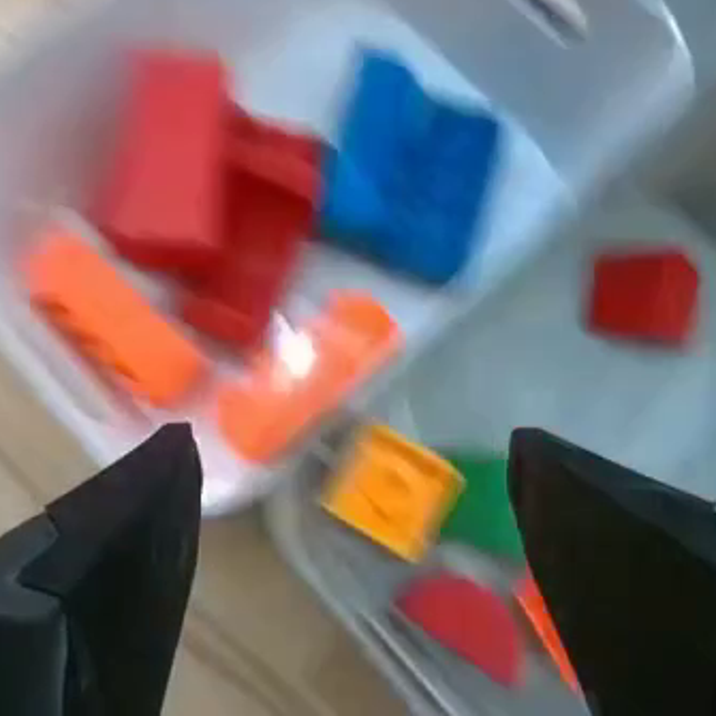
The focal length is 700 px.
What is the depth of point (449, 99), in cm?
27.0
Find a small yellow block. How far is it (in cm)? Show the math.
Location: (394, 490)
Edge pixels: (346, 463), (442, 519)
Span in pixels = sqrt((442 - 346)**2 + (519 - 463)**2) = 111 px
Real span ~ 3.5 cm
Distance from the camera = focal length * real span / span in pixels = 700 * 3.5 / 111 = 22.1 cm
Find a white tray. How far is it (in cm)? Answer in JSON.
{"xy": [278, 7], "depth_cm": 26.2}
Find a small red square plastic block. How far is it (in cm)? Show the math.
Location: (644, 291)
Edge pixels: (637, 341), (651, 250)
Span in pixels = sqrt((651 - 637)**2 + (341 - 250)**2) = 92 px
Real span ~ 3.3 cm
Distance from the camera = focal length * real span / span in pixels = 700 * 3.3 / 92 = 25.1 cm
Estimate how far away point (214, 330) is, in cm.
22.9
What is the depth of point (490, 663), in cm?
21.4
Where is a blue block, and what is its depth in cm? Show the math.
Location: (411, 163)
Edge pixels: (382, 264), (432, 99)
Span in pixels = sqrt((432 - 382)**2 + (264 - 99)**2) = 172 px
Real span ~ 6.1 cm
Distance from the camera = focal length * real span / span in pixels = 700 * 6.1 / 172 = 24.8 cm
